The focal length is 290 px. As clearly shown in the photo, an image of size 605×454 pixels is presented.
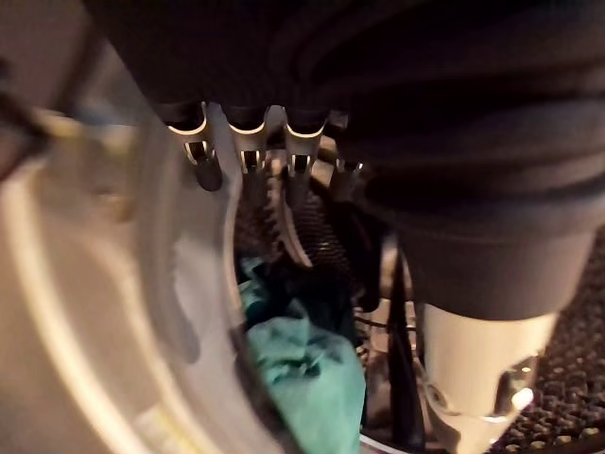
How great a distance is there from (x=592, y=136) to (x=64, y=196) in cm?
22.3

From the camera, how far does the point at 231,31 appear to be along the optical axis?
0.207ft

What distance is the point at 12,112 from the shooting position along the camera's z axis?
131 millimetres

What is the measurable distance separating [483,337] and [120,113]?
159 millimetres

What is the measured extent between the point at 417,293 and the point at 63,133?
0.631 feet

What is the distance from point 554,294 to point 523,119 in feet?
0.17

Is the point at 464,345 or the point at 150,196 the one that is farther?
the point at 150,196

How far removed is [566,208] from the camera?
6.2 centimetres

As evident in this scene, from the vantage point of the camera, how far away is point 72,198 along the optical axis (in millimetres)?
165

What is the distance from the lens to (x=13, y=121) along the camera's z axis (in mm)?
135

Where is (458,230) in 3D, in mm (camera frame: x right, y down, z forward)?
(21, -1, 41)

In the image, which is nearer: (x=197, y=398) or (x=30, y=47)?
(x=30, y=47)

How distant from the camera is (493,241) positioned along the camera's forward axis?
0.144 feet

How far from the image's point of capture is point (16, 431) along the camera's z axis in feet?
0.49

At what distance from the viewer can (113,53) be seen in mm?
130

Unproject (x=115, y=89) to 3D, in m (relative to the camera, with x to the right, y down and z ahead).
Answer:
(-0.088, -0.067, 0.130)

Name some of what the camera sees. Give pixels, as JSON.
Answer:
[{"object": "teal cloth", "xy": [308, 375]}]
